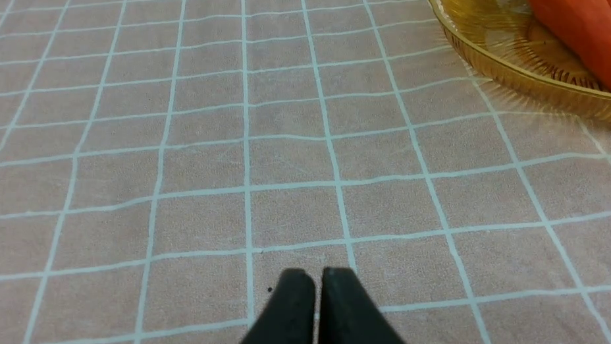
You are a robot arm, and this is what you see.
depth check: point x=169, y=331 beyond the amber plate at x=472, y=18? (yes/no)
no

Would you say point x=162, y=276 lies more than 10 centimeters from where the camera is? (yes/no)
yes

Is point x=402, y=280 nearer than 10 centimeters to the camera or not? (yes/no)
no

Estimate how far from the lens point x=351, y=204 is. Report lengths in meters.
Point x=351, y=204 sits 0.308 meters from the camera.

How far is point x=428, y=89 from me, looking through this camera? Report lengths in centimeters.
The distance between the lens and point x=428, y=89 is 37.9 centimeters.

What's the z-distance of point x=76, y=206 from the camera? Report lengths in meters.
Point x=76, y=206 is at a depth of 0.316 meters.

